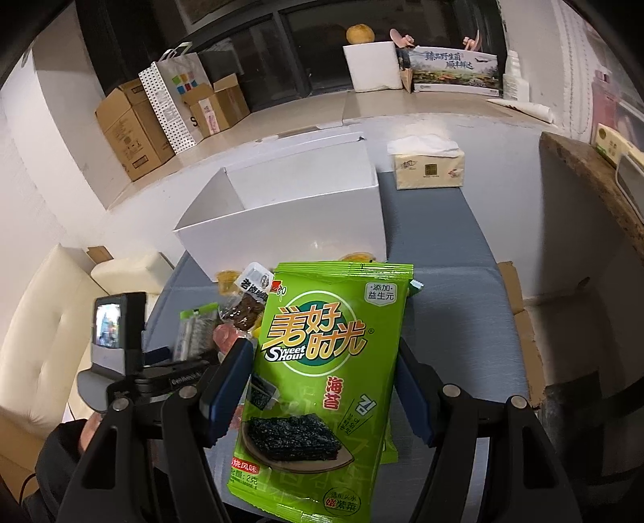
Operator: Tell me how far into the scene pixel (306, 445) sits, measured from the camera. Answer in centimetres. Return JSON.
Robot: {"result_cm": 9.1}
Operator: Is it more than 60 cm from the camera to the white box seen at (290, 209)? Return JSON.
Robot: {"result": false}
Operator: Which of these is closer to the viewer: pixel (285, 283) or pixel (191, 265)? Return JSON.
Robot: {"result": "pixel (285, 283)"}
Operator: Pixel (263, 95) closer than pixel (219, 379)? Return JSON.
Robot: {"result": false}
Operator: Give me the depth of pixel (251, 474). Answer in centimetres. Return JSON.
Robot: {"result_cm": 8.7}
